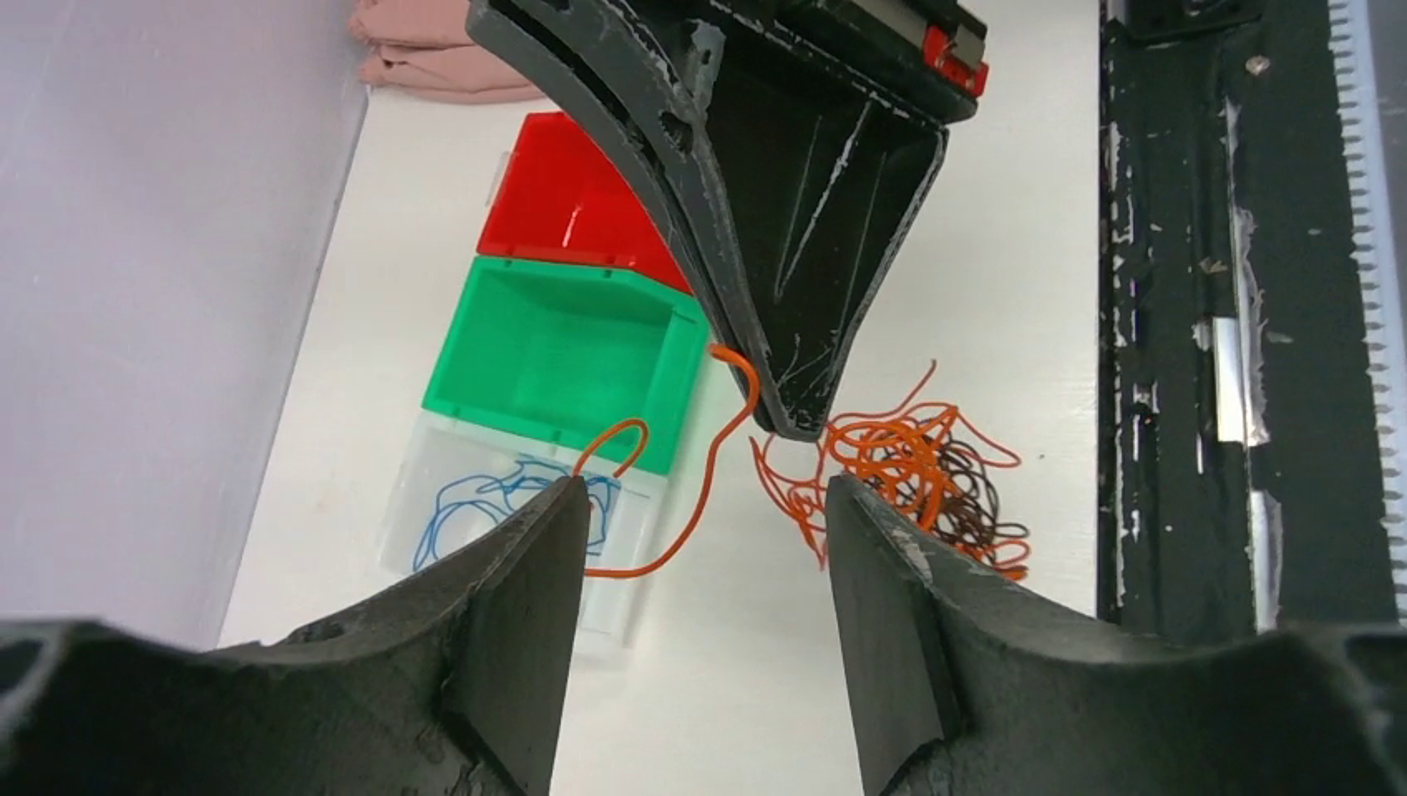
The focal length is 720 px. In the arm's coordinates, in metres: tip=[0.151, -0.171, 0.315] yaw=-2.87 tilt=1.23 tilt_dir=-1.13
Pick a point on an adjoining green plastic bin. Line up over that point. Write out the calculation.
Adjoining green plastic bin: at (573, 344)
Going straight down, the gripper lands at: (935, 576)
Gap right in the picture ≈ -0.257 m
Gap up in the picture ≈ 0.187 m
Picture right, in the arm's axes = (cos(yaw), sin(yaw)) = (cos(-2.87), sin(-2.87)) = (-0.963, -0.268)
Picture up, in the arm's axes = (-sin(yaw), cos(yaw)) = (0.268, -0.963)
Move = gap right × picture right + gap up × picture up = -0.257 × (-0.963, -0.268) + 0.187 × (0.268, -0.963) = (0.298, -0.111) m
Goal = tip + move = (0.151, -0.171) + (0.298, -0.111) = (0.449, -0.282) m
Length of the move = √(0.298² + (-0.111)²) = 0.318 m
Already lined up (within 0.02 m)? 0.318 ≥ 0.02, so no
